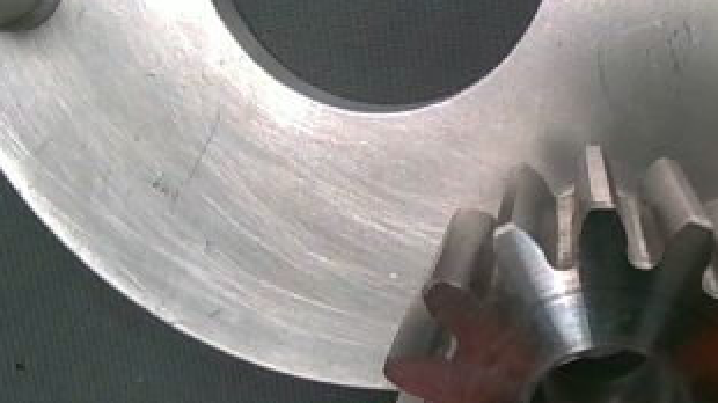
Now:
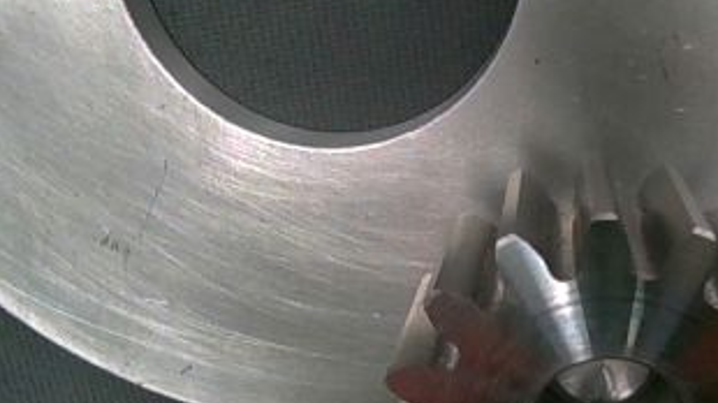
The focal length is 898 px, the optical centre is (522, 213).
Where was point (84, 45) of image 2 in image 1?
[159, 2]
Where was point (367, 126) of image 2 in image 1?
[401, 96]
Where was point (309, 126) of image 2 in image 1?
[349, 93]
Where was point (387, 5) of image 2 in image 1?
out of view
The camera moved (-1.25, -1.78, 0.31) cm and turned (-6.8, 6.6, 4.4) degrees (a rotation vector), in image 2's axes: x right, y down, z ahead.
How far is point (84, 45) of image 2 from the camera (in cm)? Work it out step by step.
Match in image 1: (159, 2)
Lens distortion: small
With the camera's turn undone = (159, 2) rotated by (6.8, -6.6, -4.4) degrees = (-5, -94)
Parallax in y = -94 − 45 = -139 px
Pixels from centre = -94 − 213 = -307 px
Depth = (focal length × move down − pixels from centre × move ahead) / parallax = (898 × (-1.78) − (-307) × 0.31) / (-139) = (-1598.44 − (-95.17)) / (-139) = -1503.27 / (-139) = 10.8 cm
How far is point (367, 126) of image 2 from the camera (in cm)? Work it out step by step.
Match in image 1: (401, 96)
Lens distortion: small
With the camera's turn undone = (401, 96) rotated by (6.8, -6.6, -4.4) degrees = (276, -4)
Parallax in y = -4 − 126 = -130 px
Pixels from centre = -4 − 213 = -217 px
Depth = (focal length × move down − pixels from centre × move ahead) / parallax = (898 × (-1.78) − (-217) × 0.31) / (-130) = (-1598.44 − (-67.27)) / (-130) = -1531.17 / (-130) = 11.8 cm
